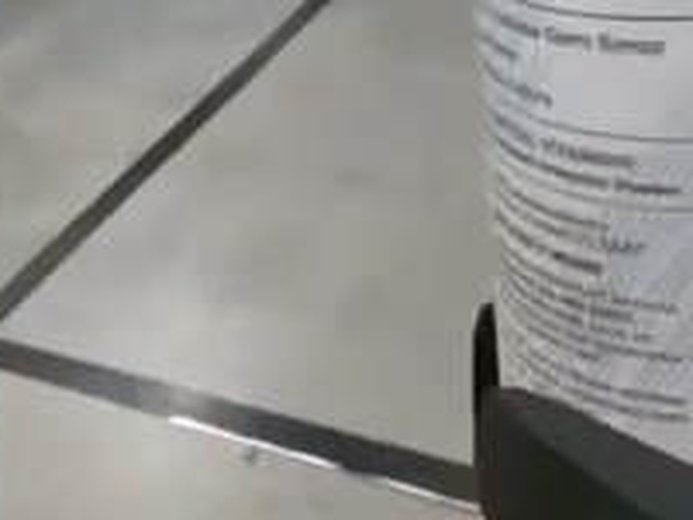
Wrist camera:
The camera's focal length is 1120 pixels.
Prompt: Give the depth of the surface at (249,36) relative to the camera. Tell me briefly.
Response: It's roughly 2.76 metres from the lens.

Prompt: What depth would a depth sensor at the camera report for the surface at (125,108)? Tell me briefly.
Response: Looks like 2.54 metres.

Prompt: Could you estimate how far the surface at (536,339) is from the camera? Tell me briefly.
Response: Around 0.18 metres.

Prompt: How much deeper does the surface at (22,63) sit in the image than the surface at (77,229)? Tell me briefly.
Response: My estimate is 0.68 metres.

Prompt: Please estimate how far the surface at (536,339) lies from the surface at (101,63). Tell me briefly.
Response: Roughly 2.71 metres in a straight line.

